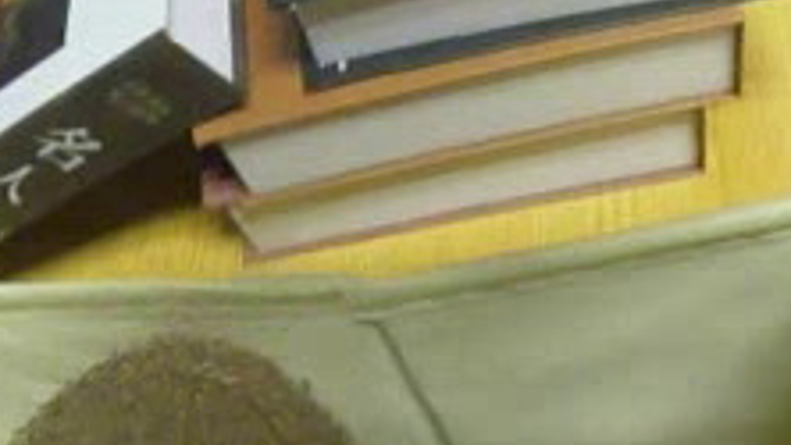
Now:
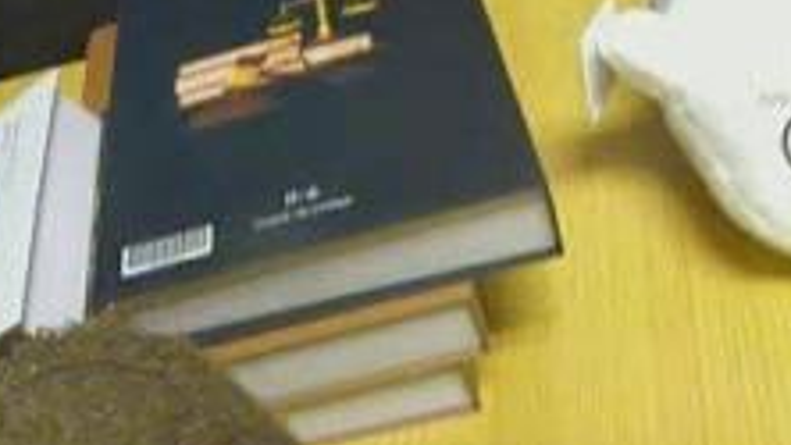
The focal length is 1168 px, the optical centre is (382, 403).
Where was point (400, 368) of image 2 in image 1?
[627, 112]
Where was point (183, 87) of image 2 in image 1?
out of view
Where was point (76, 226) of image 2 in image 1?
out of view
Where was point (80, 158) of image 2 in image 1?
out of view
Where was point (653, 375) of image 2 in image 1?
out of view
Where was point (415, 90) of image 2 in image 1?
out of view
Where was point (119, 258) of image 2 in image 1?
out of view
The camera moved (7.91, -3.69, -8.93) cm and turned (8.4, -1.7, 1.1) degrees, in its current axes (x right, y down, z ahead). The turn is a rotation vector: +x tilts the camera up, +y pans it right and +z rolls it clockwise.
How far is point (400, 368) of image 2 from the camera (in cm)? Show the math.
Match in image 1: (627, 112)
Lens distortion: too large to triangulate
Depth by eye ≈ 44.3 cm
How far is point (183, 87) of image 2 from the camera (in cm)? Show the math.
Match in image 1: out of view, so can't triangulate
Depth by eye ≈ 47.0 cm
